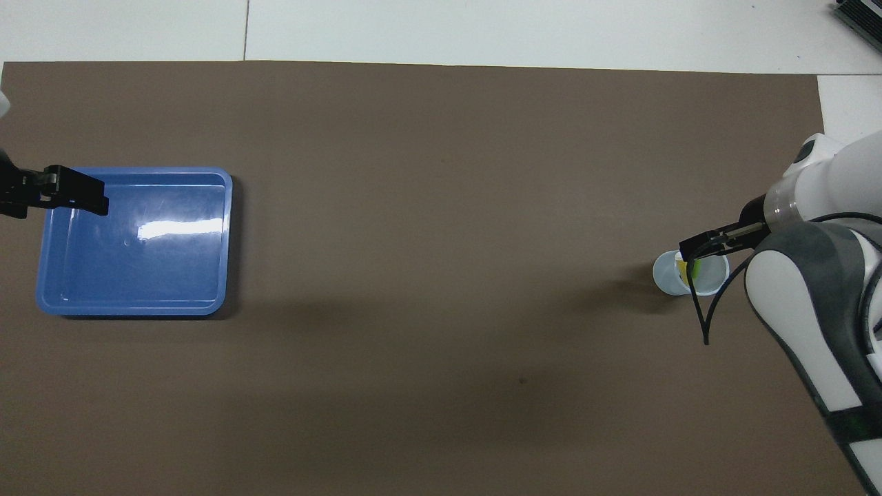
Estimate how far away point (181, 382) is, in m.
0.84
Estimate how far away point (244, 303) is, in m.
0.86
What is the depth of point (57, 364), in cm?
84.1
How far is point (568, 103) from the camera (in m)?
0.93
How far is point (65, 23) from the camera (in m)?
0.95
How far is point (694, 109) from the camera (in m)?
0.93
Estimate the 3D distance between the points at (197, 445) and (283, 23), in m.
0.81
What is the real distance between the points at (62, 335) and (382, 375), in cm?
58.0
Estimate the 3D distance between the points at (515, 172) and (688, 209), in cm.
33.6
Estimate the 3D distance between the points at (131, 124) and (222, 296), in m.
0.40
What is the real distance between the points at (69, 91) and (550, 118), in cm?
94.7
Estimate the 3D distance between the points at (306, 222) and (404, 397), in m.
0.37
